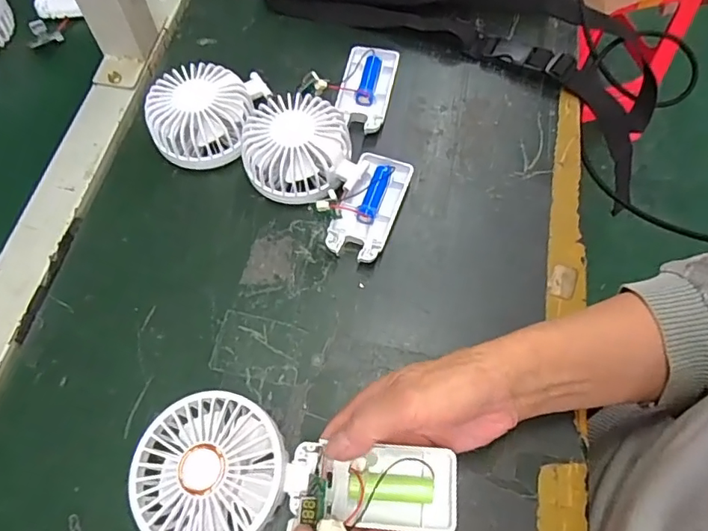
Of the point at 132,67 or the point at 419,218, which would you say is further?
the point at 132,67

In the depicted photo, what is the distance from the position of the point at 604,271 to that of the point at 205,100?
1.00 metres

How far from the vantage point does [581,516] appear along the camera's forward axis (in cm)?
31.4

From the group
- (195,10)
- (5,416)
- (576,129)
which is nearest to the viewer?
(5,416)

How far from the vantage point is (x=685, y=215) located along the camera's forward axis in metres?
1.27

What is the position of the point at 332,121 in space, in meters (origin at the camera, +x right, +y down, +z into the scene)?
(-0.017, -0.112, 0.398)

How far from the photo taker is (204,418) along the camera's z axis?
30.4 cm

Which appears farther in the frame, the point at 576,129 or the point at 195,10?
the point at 195,10

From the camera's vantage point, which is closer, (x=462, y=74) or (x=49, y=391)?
(x=49, y=391)

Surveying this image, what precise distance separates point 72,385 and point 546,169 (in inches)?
15.67

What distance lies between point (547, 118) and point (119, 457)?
428mm

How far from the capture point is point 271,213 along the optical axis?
41.5 centimetres

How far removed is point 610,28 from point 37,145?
1.858 ft

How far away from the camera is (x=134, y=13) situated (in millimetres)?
438

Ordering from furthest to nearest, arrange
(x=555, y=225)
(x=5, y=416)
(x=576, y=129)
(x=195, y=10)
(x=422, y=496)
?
(x=195, y=10) → (x=576, y=129) → (x=555, y=225) → (x=5, y=416) → (x=422, y=496)

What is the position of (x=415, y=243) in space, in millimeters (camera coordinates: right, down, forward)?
(48, -17, 400)

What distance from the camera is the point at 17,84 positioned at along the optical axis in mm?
489

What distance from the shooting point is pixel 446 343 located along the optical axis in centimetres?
36.9

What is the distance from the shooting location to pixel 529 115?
0.45 m

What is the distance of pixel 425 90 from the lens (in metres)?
0.47

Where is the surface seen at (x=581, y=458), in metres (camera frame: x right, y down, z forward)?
(0.146, 0.124, 0.329)

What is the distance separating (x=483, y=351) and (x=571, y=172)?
0.694ft

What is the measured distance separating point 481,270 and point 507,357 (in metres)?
0.11
